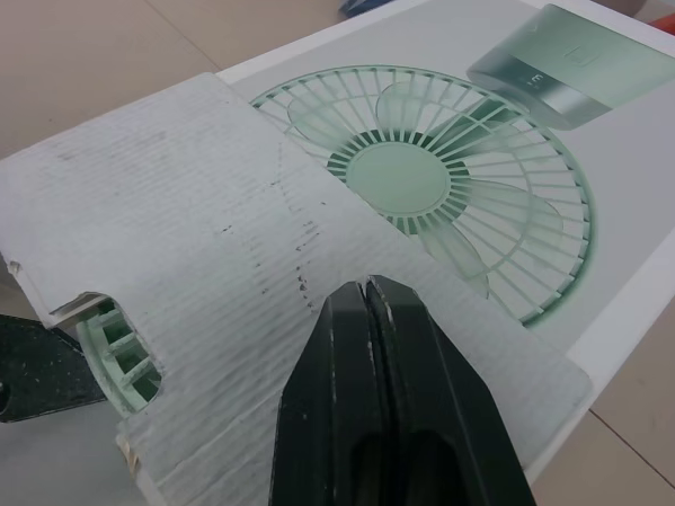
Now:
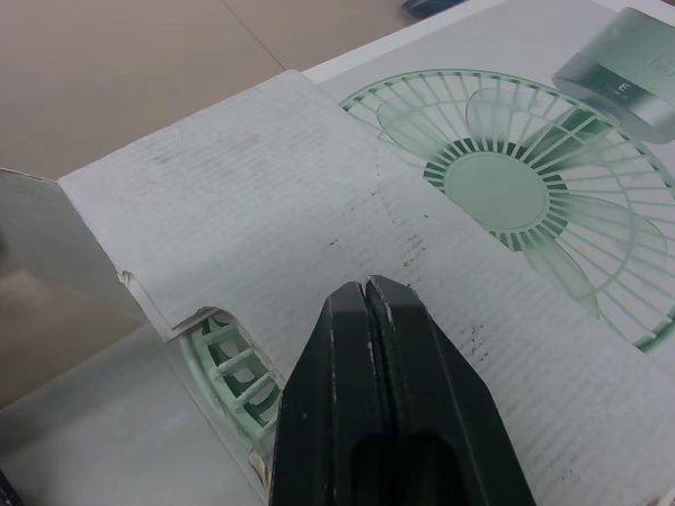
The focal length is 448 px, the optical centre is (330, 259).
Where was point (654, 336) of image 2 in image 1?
[541, 311]
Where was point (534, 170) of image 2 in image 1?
[438, 158]
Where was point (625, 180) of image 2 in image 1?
[528, 165]
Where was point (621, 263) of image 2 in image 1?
[516, 243]
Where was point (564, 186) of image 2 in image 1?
[466, 172]
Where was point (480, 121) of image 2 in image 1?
[390, 113]
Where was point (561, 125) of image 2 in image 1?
[470, 115]
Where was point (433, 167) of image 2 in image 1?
[337, 157]
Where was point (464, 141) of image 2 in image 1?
[372, 132]
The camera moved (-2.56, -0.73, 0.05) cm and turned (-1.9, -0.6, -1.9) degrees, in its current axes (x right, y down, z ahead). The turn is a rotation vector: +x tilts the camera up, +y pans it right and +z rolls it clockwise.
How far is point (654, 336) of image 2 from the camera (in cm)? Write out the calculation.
Same point in image 1: (541, 311)
Lens distortion: small
Corrected for the turn = (541, 311) rotated by (1.9, 0.6, 1.9) degrees = (544, 303)
Disparity in x = 544 − 654 = -110 px
Pixels from centre = 544 − 330 = 214 px
Depth = (focal length × move right − pixels from centre × move ahead) ÷ disparity = (448 × (-2.56) − 214 × 0.05) ÷ (-110) = (-1146.88 − 10.7) ÷ (-110) = -1157.58 ÷ (-110) = 10.5 cm
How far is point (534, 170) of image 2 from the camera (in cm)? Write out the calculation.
Same point in image 1: (438, 158)
Lens distortion: small
Corrected for the turn = (438, 158) rotated by (1.9, 0.6, 1.9) degrees = (447, 146)
Disparity in x = 447 − 534 = -87 px
Pixels from centre = 447 − 330 = 117 px
Depth = (focal length × move right − pixels from centre × move ahead) ÷ disparity = (448 × (-2.56) − 117 × 0.05) ÷ (-87) = (-1146.88 − 5.85) ÷ (-87) = -1152.73 ÷ (-87) = 13.2 cm
